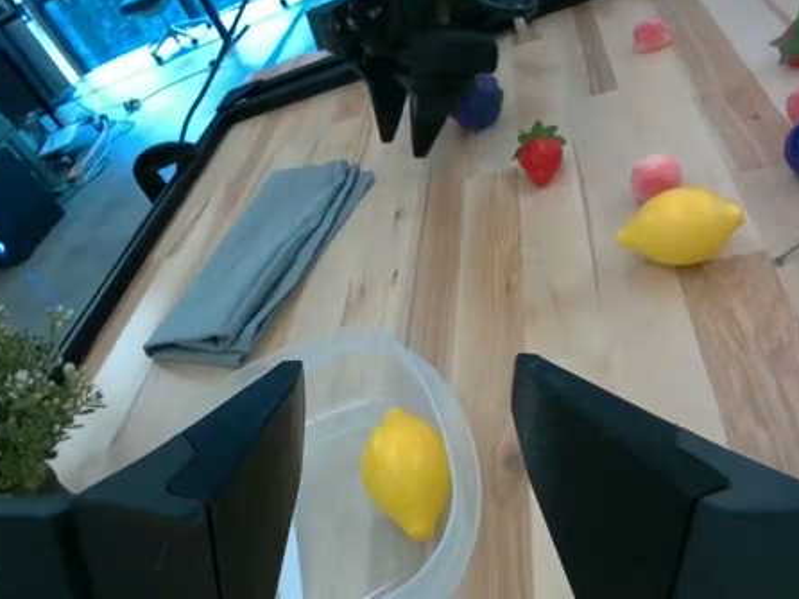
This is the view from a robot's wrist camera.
If the red strawberry near 538,153 is nudged a bit to the right in the camera view, does the horizontal gap between it and the yellow lemon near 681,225 shrink?
Yes

Supposing the image were spun a quarter turn twice, would the red strawberry near 538,153 lie to the left or right of the yellow lemon?
Right

Imagine wiping the image blank with a sideways stroke beginning at the right border. Does the grey-blue cloth near 208,332 vanish ahead of the centre point?
No

